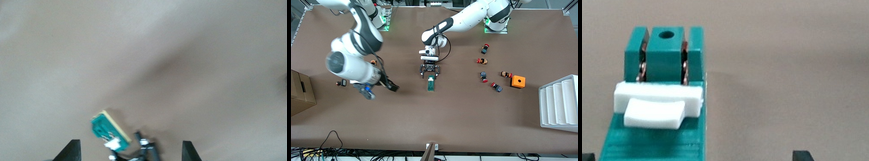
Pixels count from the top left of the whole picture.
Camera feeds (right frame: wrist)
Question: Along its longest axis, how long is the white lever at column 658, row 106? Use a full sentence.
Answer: From one end to the other, the white lever at column 658, row 106 is roughly 37 mm.

